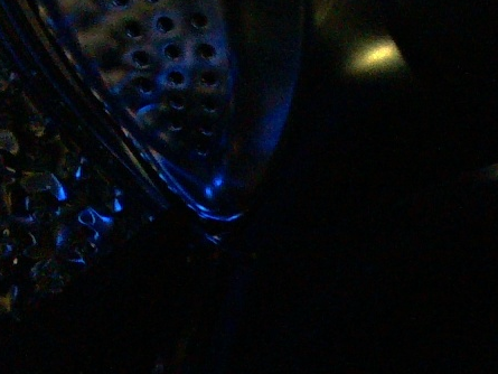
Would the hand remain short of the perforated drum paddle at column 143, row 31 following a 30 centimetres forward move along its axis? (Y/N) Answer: N
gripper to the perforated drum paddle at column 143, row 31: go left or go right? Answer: Left, I think.
